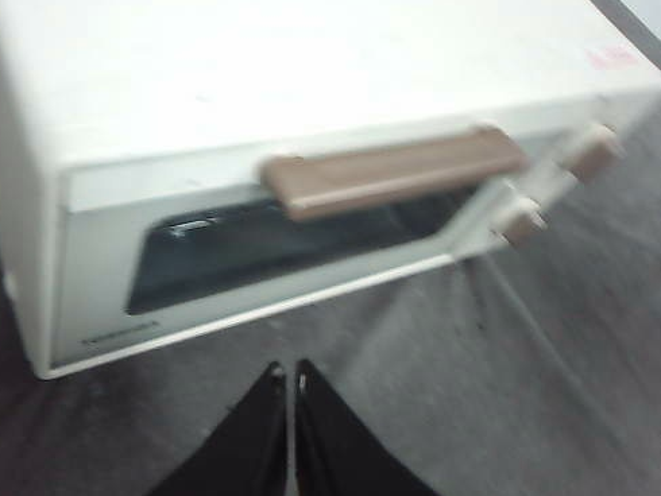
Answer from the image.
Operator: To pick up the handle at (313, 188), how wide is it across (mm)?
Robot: 25mm
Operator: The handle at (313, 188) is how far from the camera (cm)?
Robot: 24.1cm
